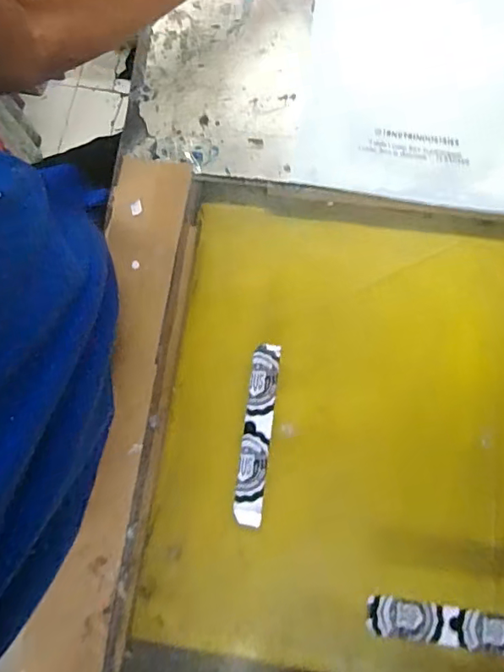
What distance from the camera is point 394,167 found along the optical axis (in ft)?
1.594

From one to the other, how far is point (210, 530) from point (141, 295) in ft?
0.800

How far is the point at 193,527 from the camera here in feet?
1.980

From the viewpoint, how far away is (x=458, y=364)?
55.0 centimetres

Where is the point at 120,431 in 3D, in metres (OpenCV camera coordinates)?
(-0.121, 0.069, 0.545)

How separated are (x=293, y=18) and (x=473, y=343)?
404 millimetres

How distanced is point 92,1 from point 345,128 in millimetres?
272

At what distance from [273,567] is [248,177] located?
1.271ft

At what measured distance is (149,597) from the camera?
57.8 cm

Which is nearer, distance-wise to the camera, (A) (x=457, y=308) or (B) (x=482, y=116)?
(B) (x=482, y=116)

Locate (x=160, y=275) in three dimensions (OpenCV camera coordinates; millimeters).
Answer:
(-93, -76, 537)

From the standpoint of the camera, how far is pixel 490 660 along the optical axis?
583 millimetres

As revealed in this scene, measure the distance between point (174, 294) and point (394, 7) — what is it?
1.232 feet

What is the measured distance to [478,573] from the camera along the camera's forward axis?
568 millimetres

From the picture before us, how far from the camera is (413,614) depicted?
21.31 inches

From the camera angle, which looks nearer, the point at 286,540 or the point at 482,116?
the point at 482,116

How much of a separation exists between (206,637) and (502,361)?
0.386 metres

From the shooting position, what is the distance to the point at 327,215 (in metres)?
0.529

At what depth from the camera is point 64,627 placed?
570 mm

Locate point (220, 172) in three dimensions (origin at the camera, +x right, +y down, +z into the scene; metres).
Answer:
(-0.034, -0.183, 0.515)
